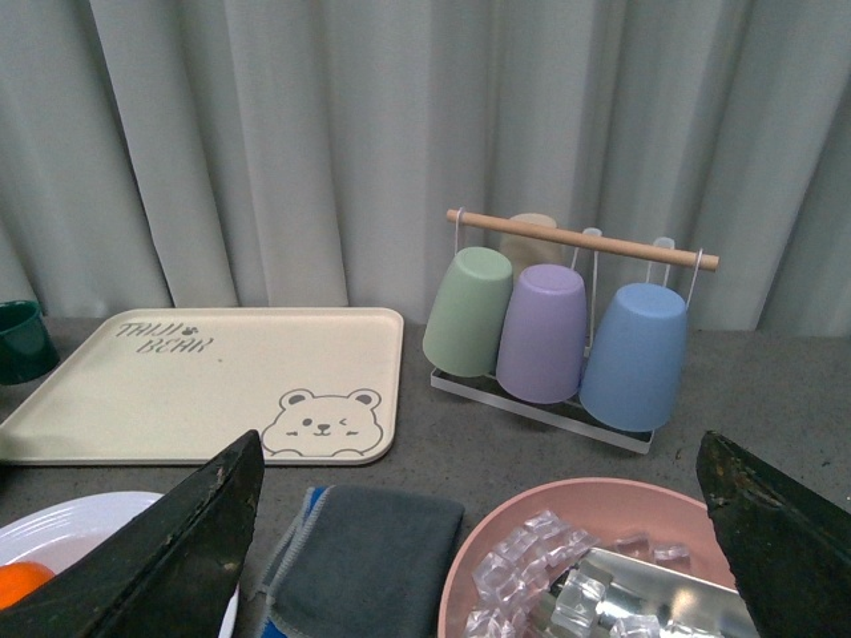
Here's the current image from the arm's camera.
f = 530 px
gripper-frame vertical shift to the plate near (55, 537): 0.27 m down
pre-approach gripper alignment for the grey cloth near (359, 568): 0.06 m to the left, 0.26 m down
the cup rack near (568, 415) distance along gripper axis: 0.32 m
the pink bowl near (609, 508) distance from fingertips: 0.27 m
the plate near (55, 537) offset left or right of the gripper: 0.29 m to the left
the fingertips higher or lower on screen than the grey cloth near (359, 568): higher
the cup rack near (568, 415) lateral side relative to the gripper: right
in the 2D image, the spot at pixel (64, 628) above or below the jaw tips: below
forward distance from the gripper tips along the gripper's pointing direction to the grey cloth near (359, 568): 0.16 m
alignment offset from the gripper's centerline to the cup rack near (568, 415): 0.13 m to the right, 0.26 m down
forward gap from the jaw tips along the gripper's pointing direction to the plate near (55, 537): 0.19 m
